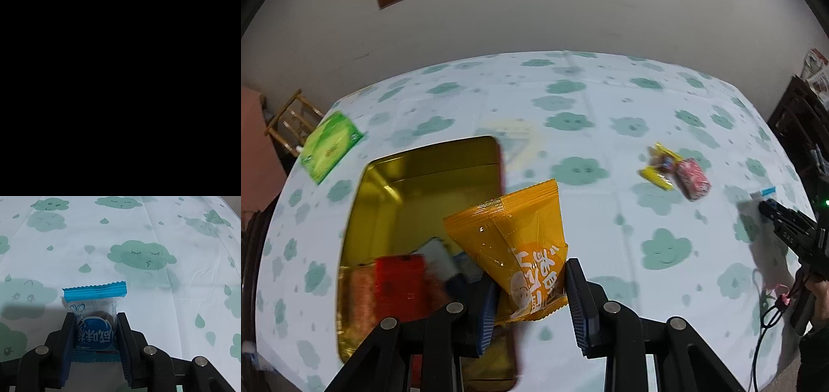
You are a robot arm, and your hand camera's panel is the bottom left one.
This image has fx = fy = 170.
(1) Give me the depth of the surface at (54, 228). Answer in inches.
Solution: 7.5 inches or so.
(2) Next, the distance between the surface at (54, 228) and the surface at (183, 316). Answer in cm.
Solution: Just about 17.7 centimeters.
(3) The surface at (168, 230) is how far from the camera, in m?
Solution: 0.212 meters, roughly.
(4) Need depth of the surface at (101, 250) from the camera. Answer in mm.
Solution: Close to 177 millimeters.
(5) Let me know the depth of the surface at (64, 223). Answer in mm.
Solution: It's 198 millimeters away.
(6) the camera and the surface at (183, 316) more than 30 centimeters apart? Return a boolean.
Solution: false
